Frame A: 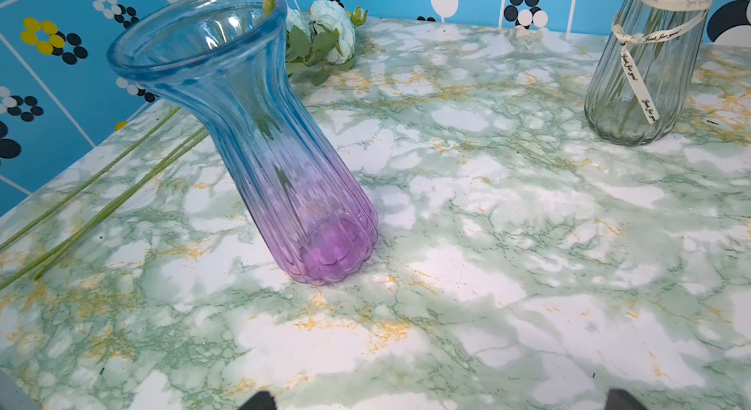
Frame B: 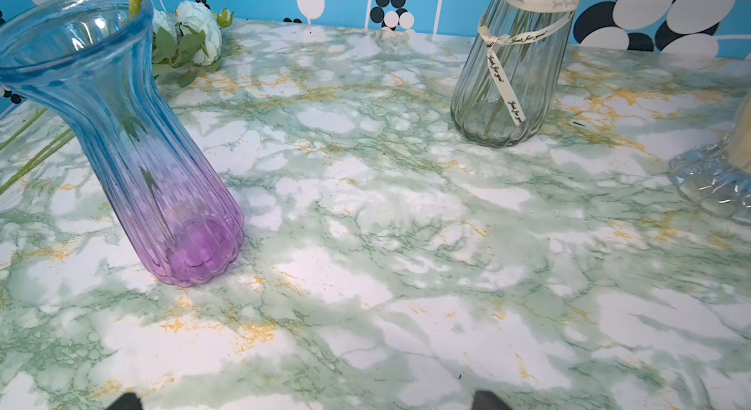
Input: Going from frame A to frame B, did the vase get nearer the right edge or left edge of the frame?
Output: left edge
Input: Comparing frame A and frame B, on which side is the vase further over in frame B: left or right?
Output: left
